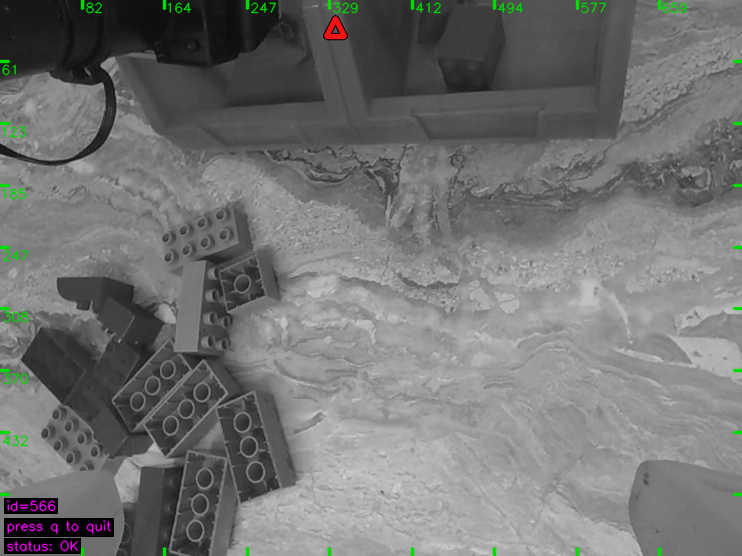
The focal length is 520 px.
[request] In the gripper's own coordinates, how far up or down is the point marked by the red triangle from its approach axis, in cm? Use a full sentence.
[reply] In the wrist view, the vertical jog that puts the tool tip in line with the point marked by the red triangle is 8.3cm up.
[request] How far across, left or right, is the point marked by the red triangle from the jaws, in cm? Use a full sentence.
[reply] Relative to the jaws, the side-to-side position of the point marked by the red triangle is 1.9cm to the left.
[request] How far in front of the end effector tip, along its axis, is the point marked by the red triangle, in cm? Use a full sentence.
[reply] Depth-wise, along the approach, the point marked by the red triangle lies in front of the fingers by 24.2cm.
